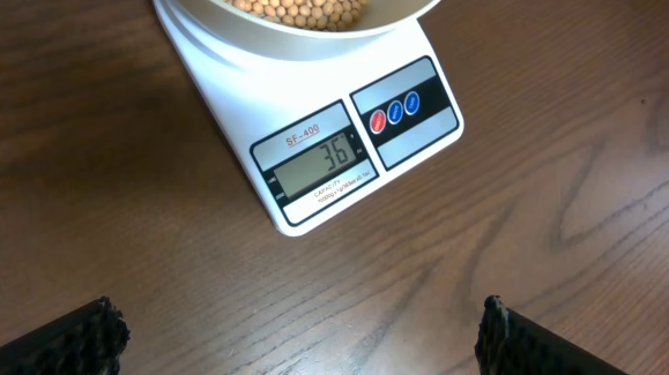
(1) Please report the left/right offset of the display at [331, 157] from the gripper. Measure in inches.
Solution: 0.7 in right
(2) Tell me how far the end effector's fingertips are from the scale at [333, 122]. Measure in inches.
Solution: 6.2 in
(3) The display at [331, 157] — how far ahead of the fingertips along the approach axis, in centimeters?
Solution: 14.7 cm
